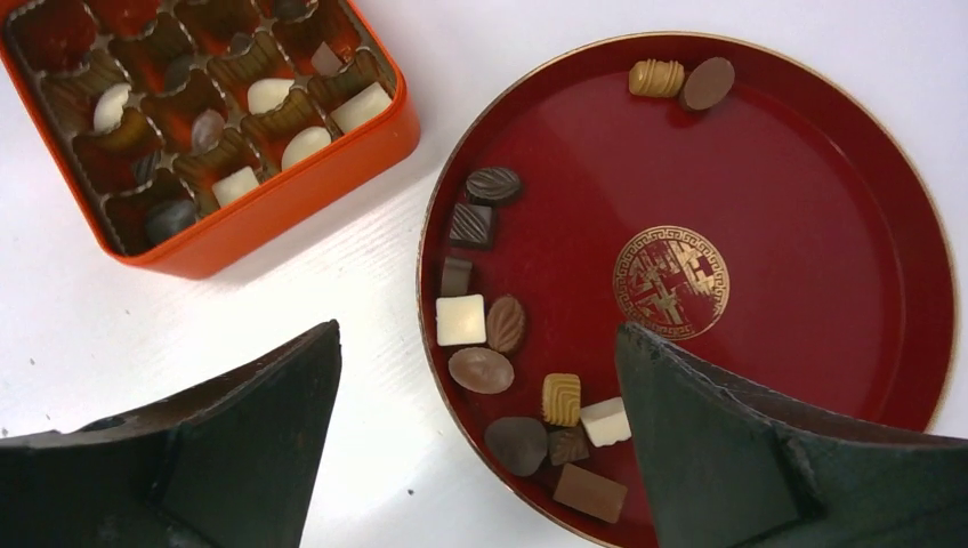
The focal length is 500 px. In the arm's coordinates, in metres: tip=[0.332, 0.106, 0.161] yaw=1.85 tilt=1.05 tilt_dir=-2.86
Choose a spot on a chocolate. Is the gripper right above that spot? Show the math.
Chocolate: at (515, 436)
Where the gripper would land: (478, 343)
Offset right in the picture: about 0.020 m
Offset up in the picture: about -0.050 m
Picture right, in the arm's axes = (cos(yaw), sin(yaw)) = (cos(1.85), sin(1.85)) = (-0.276, 0.961)
Picture up, in the arm's axes = (-sin(yaw), cos(yaw)) = (-0.961, -0.276)
Move = offset right * picture right + offset up * picture up = 0.020 * (-0.276, 0.961) + (-0.050) * (-0.961, -0.276) = (0.043, 0.033) m
Target = tip + move = (0.332, 0.106) + (0.043, 0.033) = (0.375, 0.139) m
Length of the move = sqrt(0.043^2 + 0.033^2) = 0.054 m
Lined up (within 0.02 m)? 0.054 >= 0.02, so no
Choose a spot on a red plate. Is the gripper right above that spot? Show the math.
Red plate: at (731, 225)
Where the gripper would land: (478, 343)
Offset right in the picture: about 0.155 m
Offset up in the picture: about 0.072 m
Picture right, in the arm's axes = (cos(yaw), sin(yaw)) = (cos(1.85), sin(1.85)) = (-0.276, 0.961)
Picture up, in the arm's axes = (-sin(yaw), cos(yaw)) = (-0.961, -0.276)
Move = offset right * picture right + offset up * picture up = 0.155 * (-0.276, 0.961) + 0.072 * (-0.961, -0.276) = (-0.112, 0.129) m
Target = tip + move = (0.332, 0.106) + (-0.112, 0.129) = (0.220, 0.235) m
Length of the move = sqrt((-0.112)^2 + 0.129^2) = 0.171 m
Lined up (within 0.02 m)? 0.171 >= 0.02, so no
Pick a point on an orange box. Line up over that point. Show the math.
Orange box: at (86, 46)
Where the gripper would land: (478, 343)
Offset right in the picture: about -0.244 m
Offset up in the picture: about 0.183 m
Picture right, in the arm's axes = (cos(yaw), sin(yaw)) = (cos(1.85), sin(1.85)) = (-0.276, 0.961)
Picture up, in the arm's axes = (-sin(yaw), cos(yaw)) = (-0.961, -0.276)
Move = offset right * picture right + offset up * picture up = -0.244 * (-0.276, 0.961) + 0.183 * (-0.961, -0.276) = (-0.109, -0.285) m
Target = tip + move = (0.332, 0.106) + (-0.109, -0.285) = (0.223, -0.179) m
Length of the move = sqrt((-0.109)^2 + (-0.285)^2) = 0.305 m
Lined up before the move (within 0.02 m)? 0.305 >= 0.02, so no
